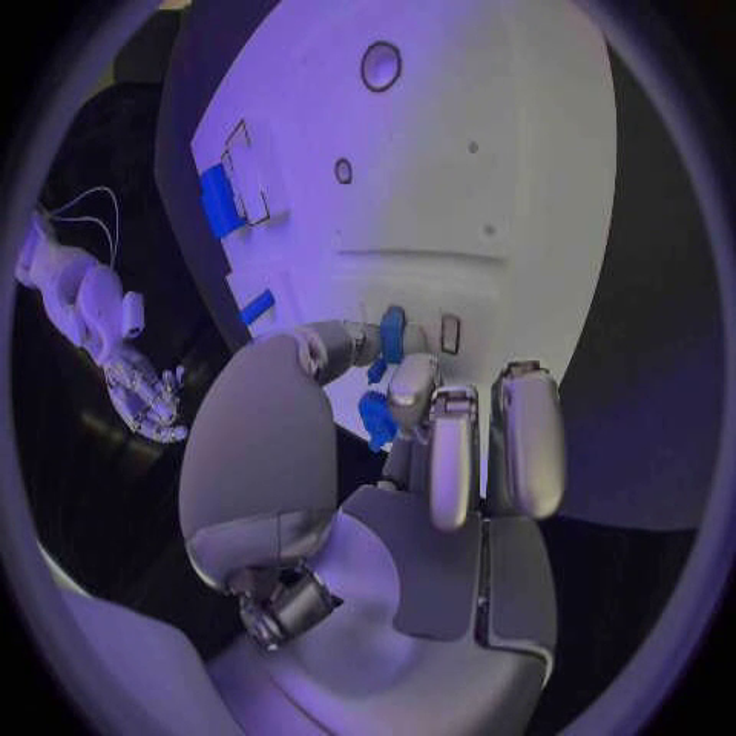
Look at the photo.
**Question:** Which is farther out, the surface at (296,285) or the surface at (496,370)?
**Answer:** the surface at (296,285)

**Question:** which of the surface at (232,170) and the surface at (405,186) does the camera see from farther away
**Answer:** the surface at (232,170)

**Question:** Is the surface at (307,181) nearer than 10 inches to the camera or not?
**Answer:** yes

